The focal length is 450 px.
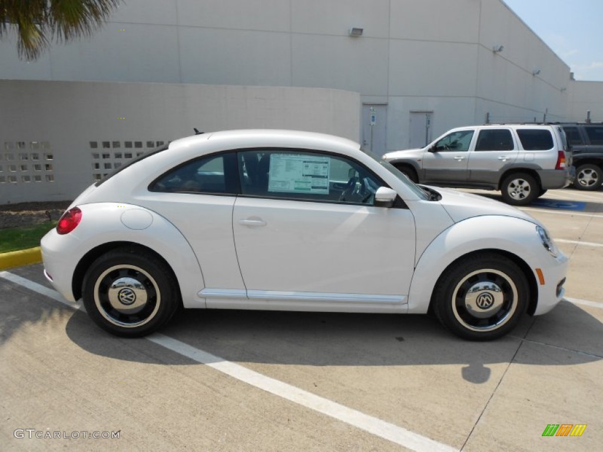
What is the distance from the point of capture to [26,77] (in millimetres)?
13359

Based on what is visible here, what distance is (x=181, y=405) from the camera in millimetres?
2844

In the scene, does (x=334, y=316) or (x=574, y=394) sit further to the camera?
(x=334, y=316)

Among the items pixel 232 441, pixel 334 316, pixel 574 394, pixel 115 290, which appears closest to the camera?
pixel 232 441

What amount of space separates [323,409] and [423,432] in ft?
2.00

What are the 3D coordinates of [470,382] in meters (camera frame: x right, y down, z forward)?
(1.18, 1.10, 3.14)

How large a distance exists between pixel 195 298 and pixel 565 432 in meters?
2.67

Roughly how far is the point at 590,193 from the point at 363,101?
877 cm

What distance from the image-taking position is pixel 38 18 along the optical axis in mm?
7258

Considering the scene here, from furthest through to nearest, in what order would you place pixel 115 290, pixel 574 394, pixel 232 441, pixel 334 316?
pixel 334 316
pixel 115 290
pixel 574 394
pixel 232 441

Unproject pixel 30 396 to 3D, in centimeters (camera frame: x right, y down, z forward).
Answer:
(-177, 111, 293)

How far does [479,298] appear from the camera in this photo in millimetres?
3572

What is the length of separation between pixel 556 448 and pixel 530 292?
1422 millimetres

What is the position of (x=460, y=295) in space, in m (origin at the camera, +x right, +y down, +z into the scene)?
(1.28, 0.56, 3.60)

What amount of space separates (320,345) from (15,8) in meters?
7.15

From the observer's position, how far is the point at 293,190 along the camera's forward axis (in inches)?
141

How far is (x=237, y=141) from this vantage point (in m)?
3.67

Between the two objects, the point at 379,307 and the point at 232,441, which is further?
the point at 379,307

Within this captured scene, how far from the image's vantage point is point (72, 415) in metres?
2.73

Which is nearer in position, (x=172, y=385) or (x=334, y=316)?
(x=172, y=385)

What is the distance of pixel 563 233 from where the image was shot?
7.70 m

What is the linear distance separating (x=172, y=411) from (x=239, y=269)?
1.15m

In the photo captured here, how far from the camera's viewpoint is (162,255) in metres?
3.50
